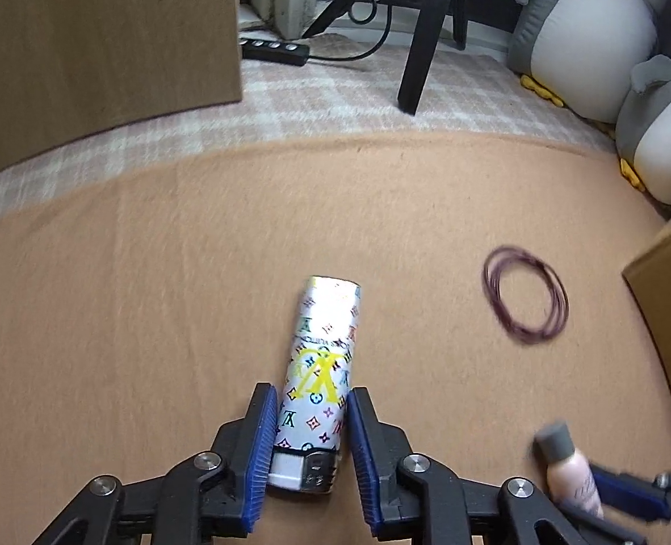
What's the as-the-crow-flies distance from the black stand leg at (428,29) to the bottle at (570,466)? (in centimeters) 26.5 centimetres
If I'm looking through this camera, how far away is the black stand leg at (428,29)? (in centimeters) 19.4 centimetres
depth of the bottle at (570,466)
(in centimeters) 10.7 centimetres
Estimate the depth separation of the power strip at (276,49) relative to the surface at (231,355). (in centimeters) 10.7 centimetres
